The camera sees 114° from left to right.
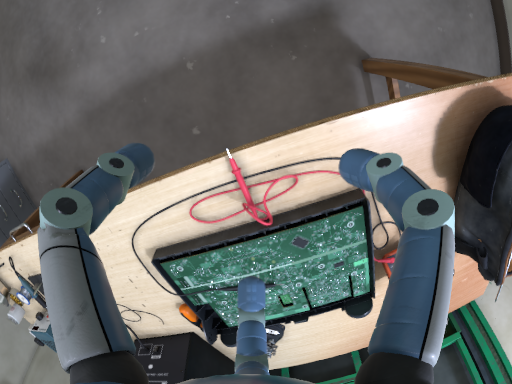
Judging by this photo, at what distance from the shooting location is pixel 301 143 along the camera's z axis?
1.071ft

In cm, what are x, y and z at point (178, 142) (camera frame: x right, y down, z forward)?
(-34.7, -22.2, 110.3)

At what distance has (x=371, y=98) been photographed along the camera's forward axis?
1011 mm

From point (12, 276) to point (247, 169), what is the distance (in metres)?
0.779

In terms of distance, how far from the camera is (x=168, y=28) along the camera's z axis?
2.792 feet

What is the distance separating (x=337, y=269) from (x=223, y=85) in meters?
0.852

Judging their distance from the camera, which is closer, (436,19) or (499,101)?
(499,101)

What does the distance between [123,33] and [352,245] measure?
1133 millimetres

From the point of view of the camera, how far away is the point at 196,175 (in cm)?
34.6

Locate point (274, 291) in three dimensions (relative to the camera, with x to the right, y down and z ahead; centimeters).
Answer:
(3.3, 17.7, 43.3)

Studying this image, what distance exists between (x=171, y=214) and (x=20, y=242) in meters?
0.435

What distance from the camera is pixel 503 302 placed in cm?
59.0

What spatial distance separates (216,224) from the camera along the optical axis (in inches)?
15.29

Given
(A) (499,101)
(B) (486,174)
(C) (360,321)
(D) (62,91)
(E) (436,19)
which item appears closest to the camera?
(B) (486,174)

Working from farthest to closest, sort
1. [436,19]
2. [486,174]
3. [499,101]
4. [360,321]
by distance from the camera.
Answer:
[436,19] → [360,321] → [499,101] → [486,174]

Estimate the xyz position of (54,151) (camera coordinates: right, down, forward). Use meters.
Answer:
(-1.095, -0.220, 1.087)

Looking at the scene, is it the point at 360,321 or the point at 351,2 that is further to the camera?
the point at 351,2

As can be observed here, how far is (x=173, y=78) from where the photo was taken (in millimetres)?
959

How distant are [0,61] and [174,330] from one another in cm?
164.7

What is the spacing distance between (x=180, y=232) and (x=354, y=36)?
1.007 m

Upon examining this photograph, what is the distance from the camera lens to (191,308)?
1.470ft

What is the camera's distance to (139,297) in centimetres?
48.7

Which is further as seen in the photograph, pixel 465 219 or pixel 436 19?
pixel 436 19
